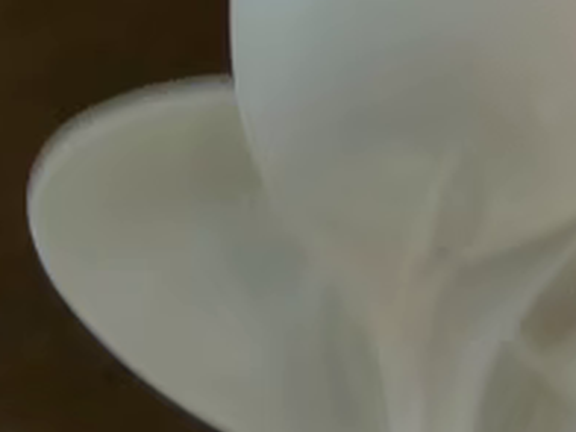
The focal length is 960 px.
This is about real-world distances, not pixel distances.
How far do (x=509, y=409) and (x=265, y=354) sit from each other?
0.026 meters

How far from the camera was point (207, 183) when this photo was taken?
97mm

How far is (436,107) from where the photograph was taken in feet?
0.270

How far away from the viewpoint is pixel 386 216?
0.086 meters

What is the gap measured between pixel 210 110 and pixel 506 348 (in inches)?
1.50

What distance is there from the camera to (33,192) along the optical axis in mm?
100

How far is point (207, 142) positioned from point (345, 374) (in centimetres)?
2.8

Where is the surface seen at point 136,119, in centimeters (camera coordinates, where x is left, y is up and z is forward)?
(1.5, 1.0, 9.8)

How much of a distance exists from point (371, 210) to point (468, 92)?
13mm

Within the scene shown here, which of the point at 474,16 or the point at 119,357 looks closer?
the point at 474,16

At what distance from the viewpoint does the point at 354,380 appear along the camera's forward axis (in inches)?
3.85

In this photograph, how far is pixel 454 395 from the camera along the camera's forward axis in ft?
0.304

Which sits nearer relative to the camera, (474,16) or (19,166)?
(474,16)

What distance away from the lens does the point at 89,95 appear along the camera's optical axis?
100mm

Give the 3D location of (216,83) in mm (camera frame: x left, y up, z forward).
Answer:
(7, 13, 98)

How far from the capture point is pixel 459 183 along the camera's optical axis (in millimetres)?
84

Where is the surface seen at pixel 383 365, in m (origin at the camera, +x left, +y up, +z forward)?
(-0.009, -0.015, 0.093)

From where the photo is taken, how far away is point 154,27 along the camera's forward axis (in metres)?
0.099
